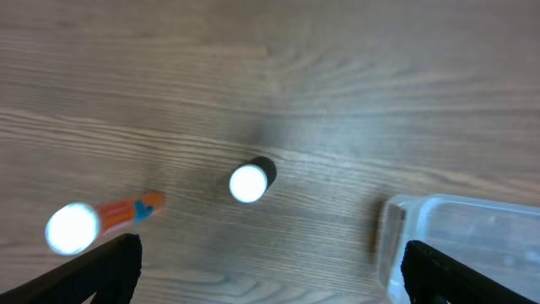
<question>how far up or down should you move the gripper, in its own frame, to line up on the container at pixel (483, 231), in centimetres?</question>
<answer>The up/down offset of the container at pixel (483, 231) from the tool axis, in the gripper frame, is 15.3 cm down.</answer>
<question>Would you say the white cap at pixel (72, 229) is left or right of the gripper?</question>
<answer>It's left for the white cap at pixel (72, 229).</answer>
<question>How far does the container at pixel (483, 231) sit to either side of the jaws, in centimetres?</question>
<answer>25.1 cm to the right, more or less.</answer>
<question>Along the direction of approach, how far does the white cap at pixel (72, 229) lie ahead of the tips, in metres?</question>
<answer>Roughly 0.079 m ahead of the tips.</answer>
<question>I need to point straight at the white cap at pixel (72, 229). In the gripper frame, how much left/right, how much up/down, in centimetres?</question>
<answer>It's 14.2 cm to the left and 6.2 cm down.</answer>
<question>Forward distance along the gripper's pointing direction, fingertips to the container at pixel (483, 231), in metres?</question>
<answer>0.178 m along the approach axis.</answer>
